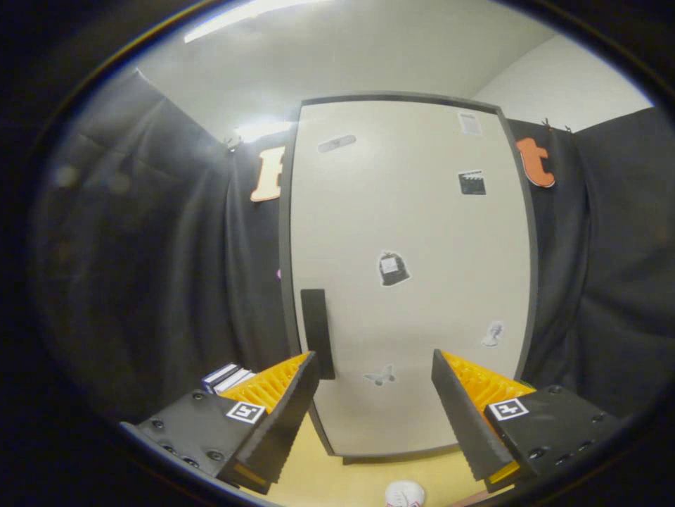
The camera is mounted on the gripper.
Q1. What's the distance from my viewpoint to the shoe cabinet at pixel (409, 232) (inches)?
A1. 10.9 inches, roughly.

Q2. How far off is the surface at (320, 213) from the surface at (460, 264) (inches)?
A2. It's about 7.7 inches.

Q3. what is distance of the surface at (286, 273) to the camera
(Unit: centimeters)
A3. It's about 30.0 centimeters away.

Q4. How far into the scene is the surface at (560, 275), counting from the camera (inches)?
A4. 22.2 inches from the camera.

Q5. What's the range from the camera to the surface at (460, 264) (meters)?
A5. The camera is 0.266 meters from the surface at (460, 264).

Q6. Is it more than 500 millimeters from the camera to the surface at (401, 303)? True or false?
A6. False

